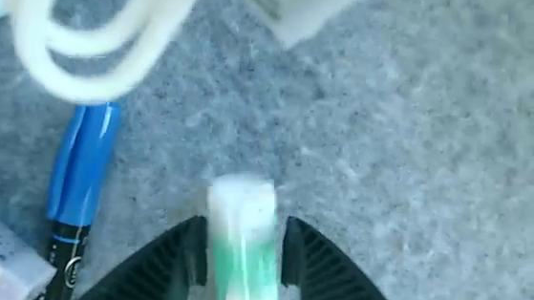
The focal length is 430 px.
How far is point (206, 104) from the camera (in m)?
0.142
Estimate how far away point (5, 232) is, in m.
0.130
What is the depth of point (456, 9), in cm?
15.2
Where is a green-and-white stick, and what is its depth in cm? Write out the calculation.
Location: (244, 282)
Edges: (214, 277), (277, 274)
Size in pixels = sqrt((277 - 214)^2 + (277 - 274)^2) = 63 px
Physical size: about 1.9 cm
Depth = focal length * physical size / size in pixels = 430 * 1.9 / 63 = 13.0 cm
